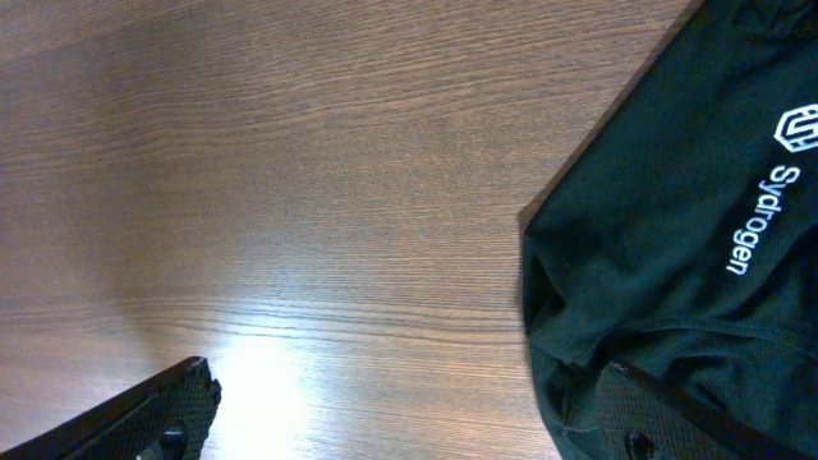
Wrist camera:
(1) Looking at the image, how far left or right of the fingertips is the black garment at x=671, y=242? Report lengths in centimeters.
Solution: right: 15.8
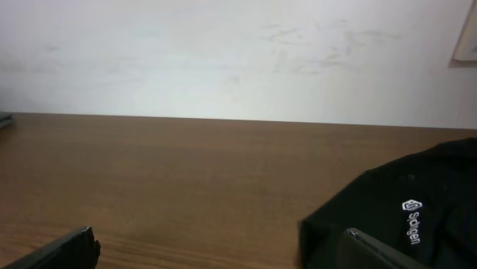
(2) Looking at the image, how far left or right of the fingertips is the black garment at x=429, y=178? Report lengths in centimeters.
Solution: right: 30.4
